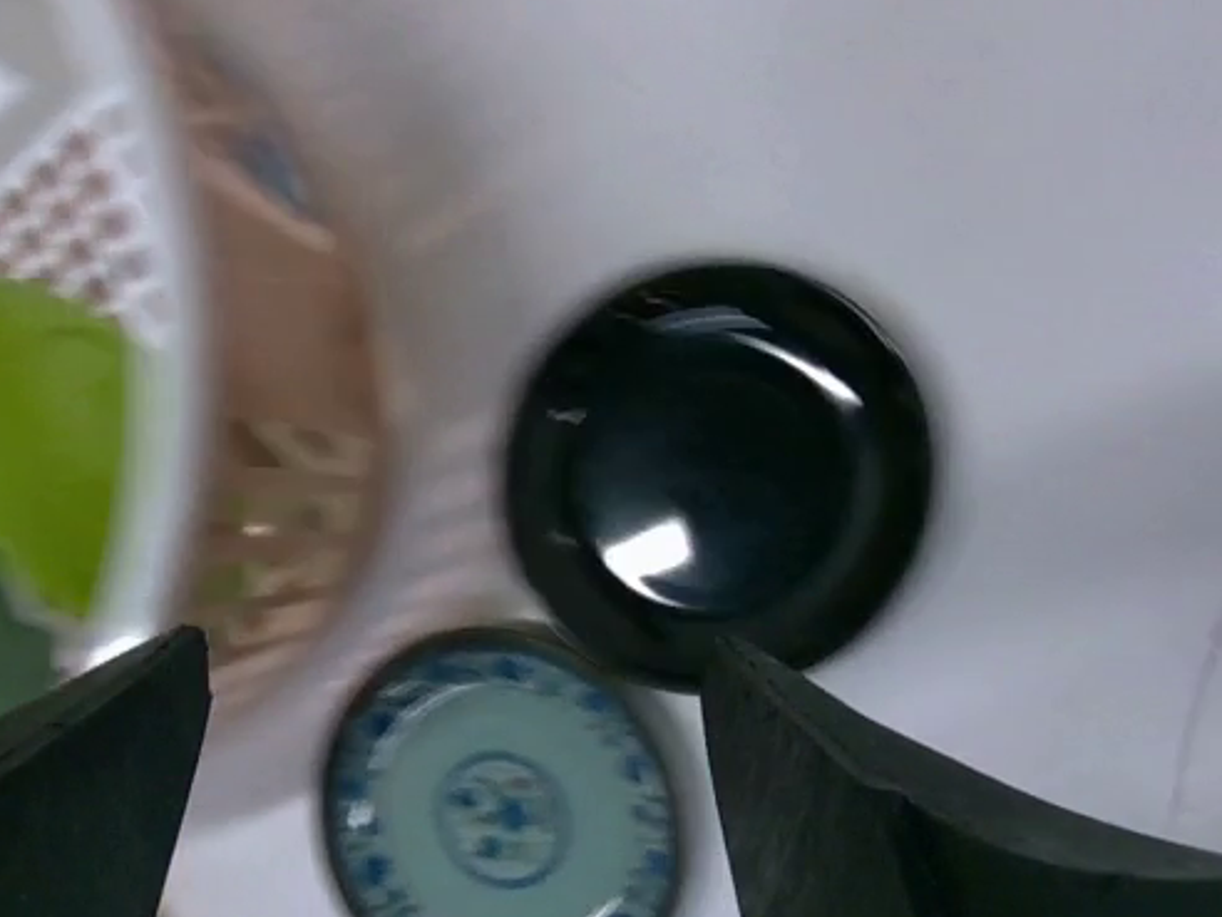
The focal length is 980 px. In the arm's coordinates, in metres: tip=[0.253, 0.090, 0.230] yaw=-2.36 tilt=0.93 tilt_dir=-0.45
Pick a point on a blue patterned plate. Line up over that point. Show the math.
Blue patterned plate: at (497, 791)
Where the gripper would land: (715, 577)
Error right in the image: about -0.083 m
Error up in the image: about -0.085 m
Image right, in the arm's axes = (cos(yaw), sin(yaw)) = (cos(-2.36), sin(-2.36)) = (-0.710, -0.704)
Image up, in the arm's axes = (-sin(yaw), cos(yaw)) = (0.704, -0.710)
Move = error right * image right + error up * image up = -0.083 * (-0.710, -0.704) + (-0.085) * (0.704, -0.710) = (-0.001, 0.119) m
New position = tip + move = (0.253, 0.090) + (-0.001, 0.119) = (0.252, 0.209) m
Length of the move = sqrt((-0.001)^2 + 0.119^2) = 0.119 m
Already lined up (within 0.02 m)? 0.119 >= 0.02, so no
